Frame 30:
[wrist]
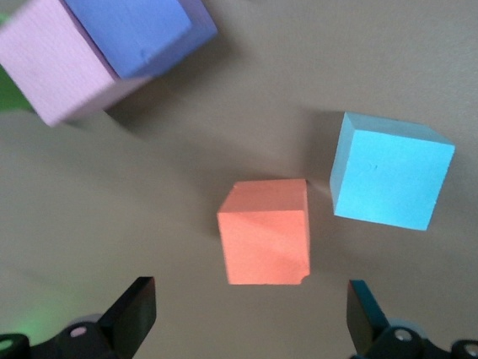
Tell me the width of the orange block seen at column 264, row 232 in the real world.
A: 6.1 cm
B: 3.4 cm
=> A: 6.1 cm
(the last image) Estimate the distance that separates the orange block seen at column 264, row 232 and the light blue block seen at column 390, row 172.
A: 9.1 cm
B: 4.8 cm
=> A: 9.1 cm
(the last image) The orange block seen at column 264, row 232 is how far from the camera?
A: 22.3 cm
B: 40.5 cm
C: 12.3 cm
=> A: 22.3 cm
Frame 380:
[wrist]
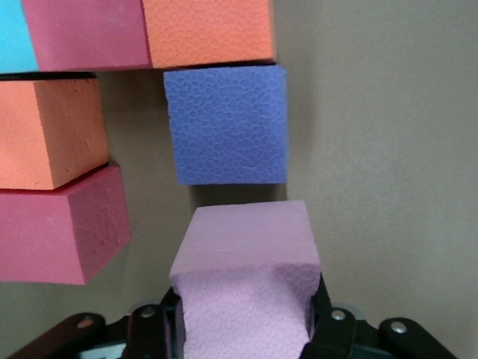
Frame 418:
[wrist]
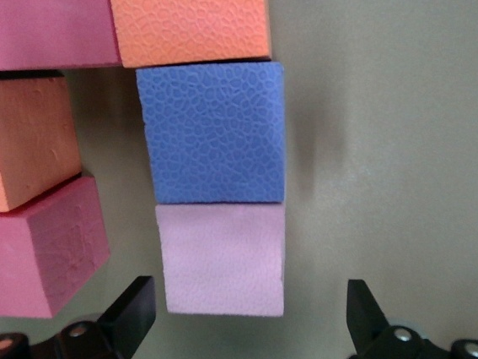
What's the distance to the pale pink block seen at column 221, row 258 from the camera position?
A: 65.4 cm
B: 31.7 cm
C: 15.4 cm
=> C: 15.4 cm
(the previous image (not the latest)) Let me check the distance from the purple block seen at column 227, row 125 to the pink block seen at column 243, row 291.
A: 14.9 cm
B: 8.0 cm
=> B: 8.0 cm
